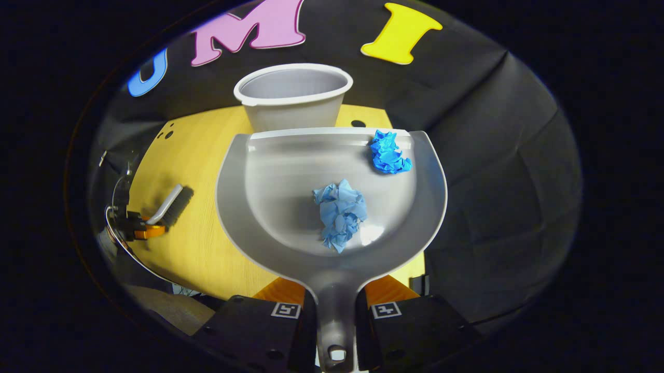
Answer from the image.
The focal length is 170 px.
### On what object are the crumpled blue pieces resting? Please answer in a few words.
On the grey dustpan

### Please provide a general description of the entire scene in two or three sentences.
A wide-angle view shows a grey dustpan holding two crumpled blue pieces above a light yellow, wood-like table. A pale bin stands beyond the dustpan, and a small brush held by a gripper is visible at the left. Dark fabric surrounds the table, with colourful letters displayed on it at the top.

### Give me the depth of point [284, 238]. Reply in plain English.
From the lens, point [284, 238] is about 14.1 cm away.

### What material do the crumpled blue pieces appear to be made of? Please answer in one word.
Paper

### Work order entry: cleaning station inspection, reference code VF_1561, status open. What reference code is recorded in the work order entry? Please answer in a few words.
VF_1561

